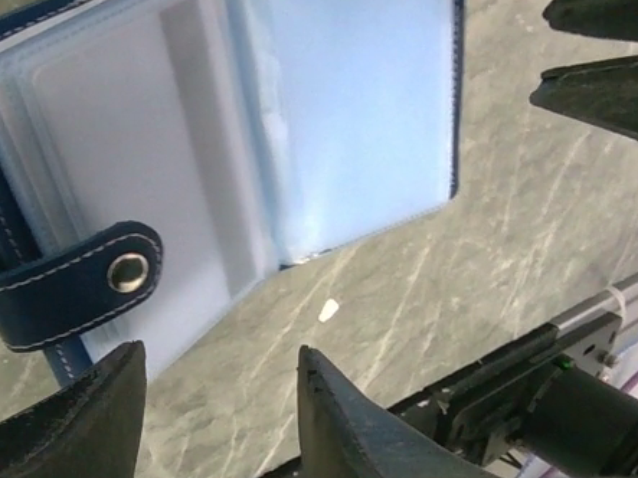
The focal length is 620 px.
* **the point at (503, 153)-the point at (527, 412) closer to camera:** The point at (503, 153)
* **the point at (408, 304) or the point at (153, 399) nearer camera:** The point at (153, 399)
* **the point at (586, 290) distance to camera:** 43.3 centimetres
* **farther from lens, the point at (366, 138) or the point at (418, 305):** The point at (418, 305)
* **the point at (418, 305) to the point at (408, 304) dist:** 0.8 centimetres
